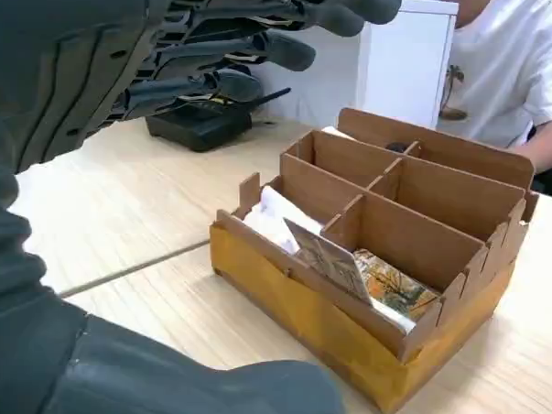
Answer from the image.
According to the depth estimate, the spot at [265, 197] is 0.369 metres from the camera.
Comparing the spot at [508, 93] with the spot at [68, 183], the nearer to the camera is the spot at [68, 183].
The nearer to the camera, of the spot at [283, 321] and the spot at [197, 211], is the spot at [283, 321].
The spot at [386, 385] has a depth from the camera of 0.236 metres.
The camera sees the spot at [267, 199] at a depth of 0.368 metres.
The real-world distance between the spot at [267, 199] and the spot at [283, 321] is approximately 0.114 metres.
